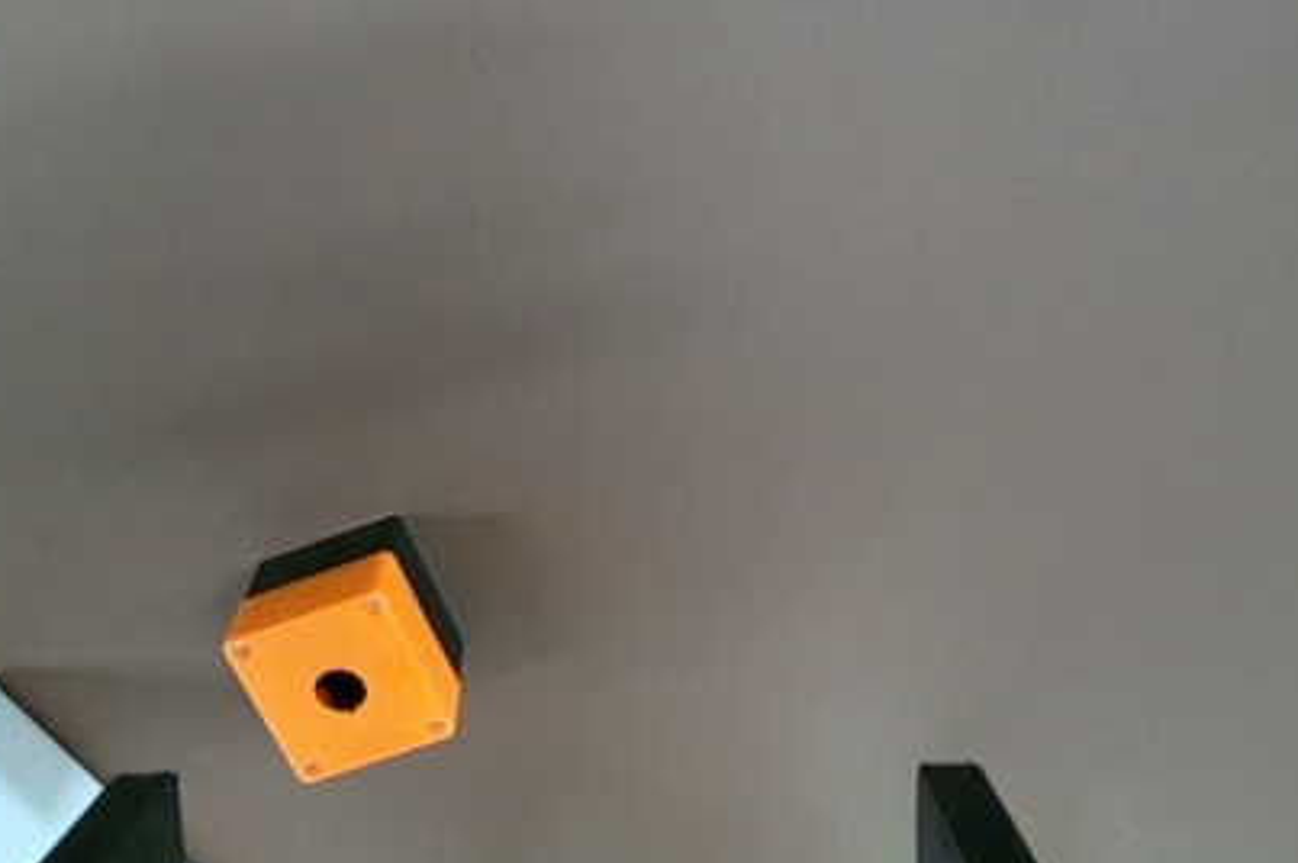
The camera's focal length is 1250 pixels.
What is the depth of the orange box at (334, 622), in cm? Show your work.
Actual size ≈ 9.5 cm
Endpoints: (309, 549), (382, 758)
Apparent size = √((382 − 309)² + (758 − 549)²) = 221 px
Depth = focal length × actual size ÷ apparent size = 1250 × 9.5 ÷ 221 = 53.7 cm
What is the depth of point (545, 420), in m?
0.543
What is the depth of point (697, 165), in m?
0.504
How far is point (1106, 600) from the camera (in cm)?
58.9
